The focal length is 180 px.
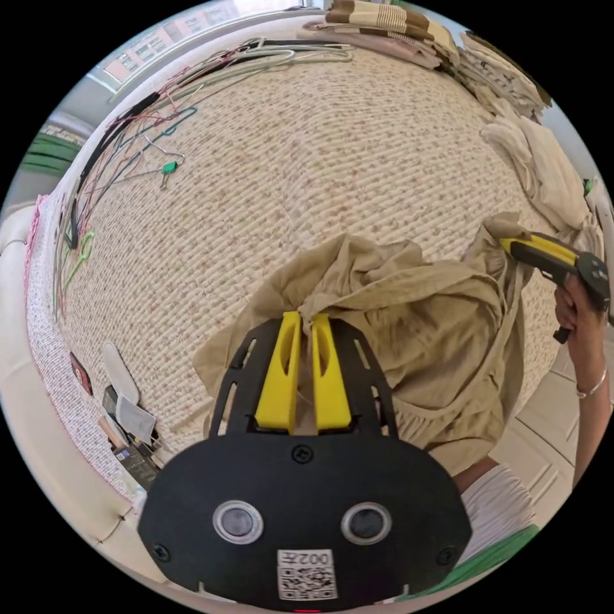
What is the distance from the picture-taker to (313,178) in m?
0.174

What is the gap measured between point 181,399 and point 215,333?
129 millimetres

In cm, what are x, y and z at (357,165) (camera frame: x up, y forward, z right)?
(17.7, 17.0, 5.8)

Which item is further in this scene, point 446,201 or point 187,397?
point 187,397

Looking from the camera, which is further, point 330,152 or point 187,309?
point 187,309

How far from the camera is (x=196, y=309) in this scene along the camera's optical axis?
0.660ft

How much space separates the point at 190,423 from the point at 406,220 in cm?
41.7

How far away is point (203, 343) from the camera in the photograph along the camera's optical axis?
0.676 ft

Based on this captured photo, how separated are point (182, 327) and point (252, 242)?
5.71 inches

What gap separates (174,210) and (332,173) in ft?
0.714

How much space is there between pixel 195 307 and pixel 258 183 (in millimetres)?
173

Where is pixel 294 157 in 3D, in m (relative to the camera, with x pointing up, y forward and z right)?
(0.189, 0.173, -0.019)

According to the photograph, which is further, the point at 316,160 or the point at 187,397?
the point at 187,397

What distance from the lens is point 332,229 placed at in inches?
7.13

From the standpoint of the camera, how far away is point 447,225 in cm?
17.6

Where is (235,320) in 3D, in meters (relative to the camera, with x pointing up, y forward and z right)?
(-0.009, 0.202, -0.089)

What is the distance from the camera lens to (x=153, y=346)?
0.205m

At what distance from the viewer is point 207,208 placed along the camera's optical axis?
18.7 cm

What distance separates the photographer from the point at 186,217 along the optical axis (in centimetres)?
18.7

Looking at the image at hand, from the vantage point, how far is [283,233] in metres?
0.190

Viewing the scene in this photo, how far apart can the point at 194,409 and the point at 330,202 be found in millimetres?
331
